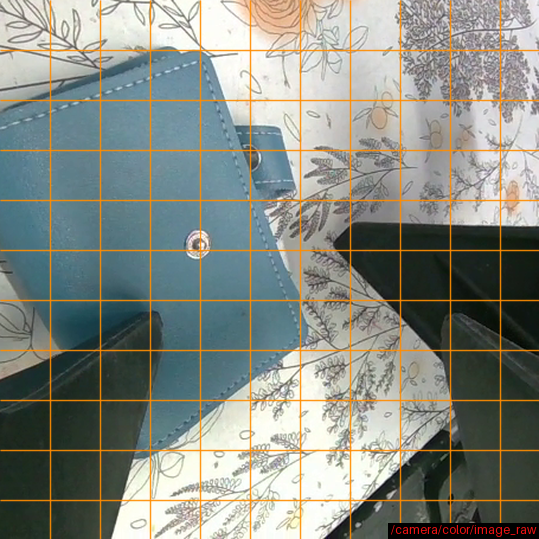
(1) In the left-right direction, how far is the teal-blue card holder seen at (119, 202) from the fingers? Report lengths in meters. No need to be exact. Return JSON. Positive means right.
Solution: {"right_m": -0.05}
